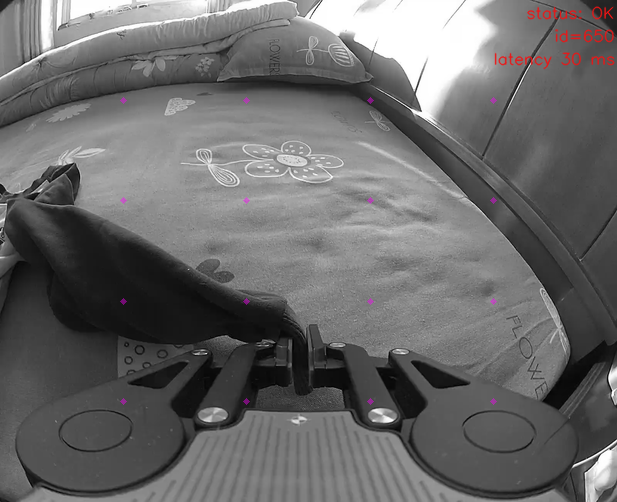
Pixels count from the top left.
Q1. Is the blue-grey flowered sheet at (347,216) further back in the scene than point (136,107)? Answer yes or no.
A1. no

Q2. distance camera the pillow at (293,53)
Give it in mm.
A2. Estimated at 642 millimetres.

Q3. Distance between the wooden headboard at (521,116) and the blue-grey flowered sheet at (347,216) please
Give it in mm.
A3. roughly 363 millimetres

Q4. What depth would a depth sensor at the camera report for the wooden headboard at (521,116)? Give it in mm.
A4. Maybe 319 millimetres.

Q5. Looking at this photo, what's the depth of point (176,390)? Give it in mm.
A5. Approximately 64 millimetres.

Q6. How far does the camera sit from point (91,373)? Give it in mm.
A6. 178 millimetres, roughly.

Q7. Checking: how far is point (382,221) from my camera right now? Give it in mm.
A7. The camera is 350 millimetres from point (382,221).

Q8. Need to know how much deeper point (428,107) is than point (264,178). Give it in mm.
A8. 146 millimetres, approximately.

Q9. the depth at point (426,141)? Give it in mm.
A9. Approximately 542 millimetres.

